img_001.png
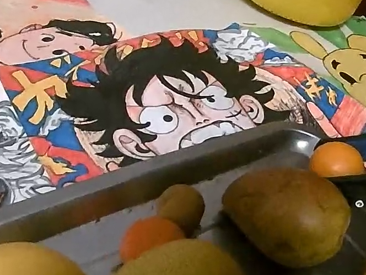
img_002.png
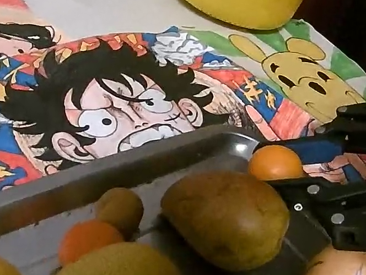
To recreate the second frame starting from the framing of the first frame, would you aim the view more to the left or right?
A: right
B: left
A
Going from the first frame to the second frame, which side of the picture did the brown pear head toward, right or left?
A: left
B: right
A
